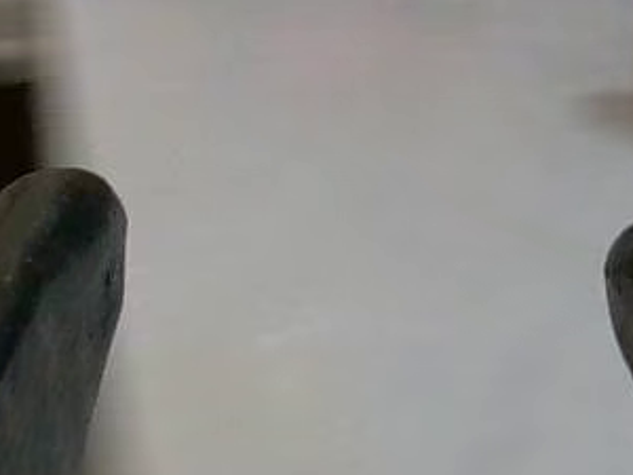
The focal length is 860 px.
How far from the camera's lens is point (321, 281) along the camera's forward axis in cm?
26.7

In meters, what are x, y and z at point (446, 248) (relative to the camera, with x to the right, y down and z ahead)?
(0.044, 0.003, 0.292)

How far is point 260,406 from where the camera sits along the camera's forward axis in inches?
8.51

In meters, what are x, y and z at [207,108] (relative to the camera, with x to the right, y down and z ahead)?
(-0.048, -0.058, 0.380)

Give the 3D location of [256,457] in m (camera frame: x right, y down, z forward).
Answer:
(-0.014, 0.050, 0.201)

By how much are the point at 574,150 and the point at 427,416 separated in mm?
196

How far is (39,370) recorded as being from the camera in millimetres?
72

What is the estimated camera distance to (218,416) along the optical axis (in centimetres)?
21.1

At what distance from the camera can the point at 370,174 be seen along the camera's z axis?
33.6 centimetres

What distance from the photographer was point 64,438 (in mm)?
82

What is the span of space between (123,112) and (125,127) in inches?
0.63

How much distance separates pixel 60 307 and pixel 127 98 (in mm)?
319

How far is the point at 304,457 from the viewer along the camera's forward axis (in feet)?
0.67

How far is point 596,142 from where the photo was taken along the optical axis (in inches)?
15.06

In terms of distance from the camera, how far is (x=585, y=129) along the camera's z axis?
0.39 meters
